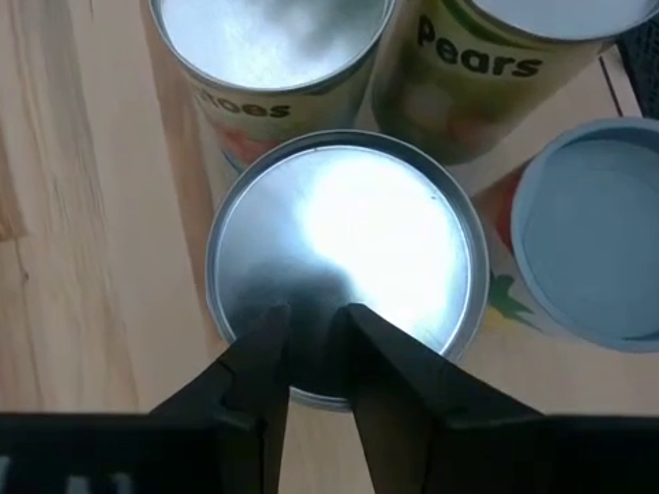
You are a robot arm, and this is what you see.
Relative to the end effector, the small can at pixel x=482, y=56 falls on the right.
The small can at pixel x=482, y=56 has a depth from the camera of 13 cm.
For the fingers to point right at the small can at pixel x=482, y=56, the wrist-cam view says move up.
